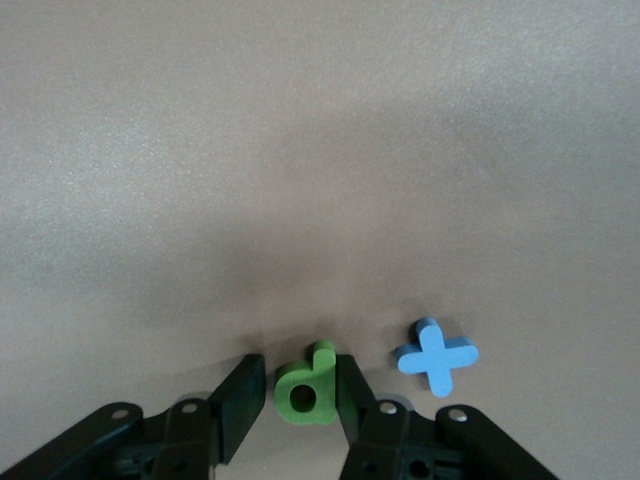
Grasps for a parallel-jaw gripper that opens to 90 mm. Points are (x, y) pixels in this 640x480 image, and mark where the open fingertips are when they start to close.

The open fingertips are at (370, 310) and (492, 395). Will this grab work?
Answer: Yes

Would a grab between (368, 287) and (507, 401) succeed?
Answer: Yes

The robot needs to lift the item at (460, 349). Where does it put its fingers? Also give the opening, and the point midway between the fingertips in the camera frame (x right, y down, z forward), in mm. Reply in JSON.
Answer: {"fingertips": [[384, 320], [481, 383]], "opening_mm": 47, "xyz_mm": [43, 42, 149]}

